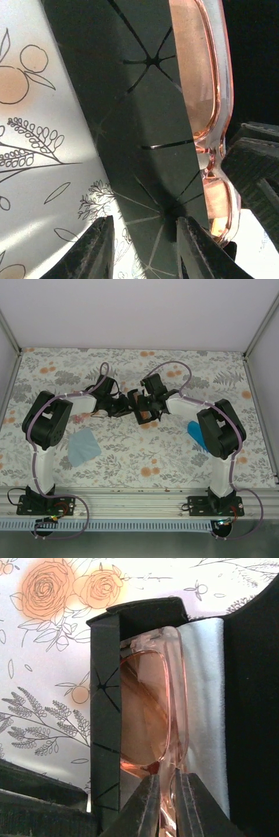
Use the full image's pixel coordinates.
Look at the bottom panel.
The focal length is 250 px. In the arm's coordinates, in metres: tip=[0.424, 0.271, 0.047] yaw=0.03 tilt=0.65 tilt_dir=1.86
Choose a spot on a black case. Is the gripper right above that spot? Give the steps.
Black case: pixel (268, 703)
Where the gripper would land: (179, 783)
Error right in the image ≈ 0.041 m
Error up in the image ≈ 0.036 m
Image right, in the arm's axes = (cos(yaw), sin(yaw)) = (cos(0.03), sin(0.03)) = (1.000, 0.030)
Image up, in the arm's axes = (-sin(yaw), cos(yaw)) = (-0.030, 1.000)
Move = error right × image right + error up × image up = 0.041 × (1.000, 0.030) + 0.036 × (-0.030, 1.000) = (0.040, 0.037) m
Goal = tip + move = (0.424, 0.271) + (0.040, 0.037) = (0.464, 0.308) m
Length of the move = √(0.040² + 0.037²) = 0.054 m
Lined up (within 0.02 m)? 0.054 ≥ 0.02, so no
